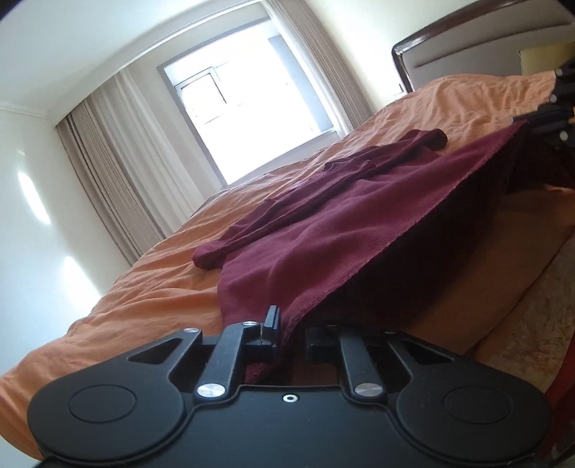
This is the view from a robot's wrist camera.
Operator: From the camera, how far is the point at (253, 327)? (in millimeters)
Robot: 106 mm
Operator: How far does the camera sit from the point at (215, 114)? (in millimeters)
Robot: 3136 mm
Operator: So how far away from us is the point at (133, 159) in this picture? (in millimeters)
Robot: 2388 mm
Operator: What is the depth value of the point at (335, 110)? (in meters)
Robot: 2.656 m
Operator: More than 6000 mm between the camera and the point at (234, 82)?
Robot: no
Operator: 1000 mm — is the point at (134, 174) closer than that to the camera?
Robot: no
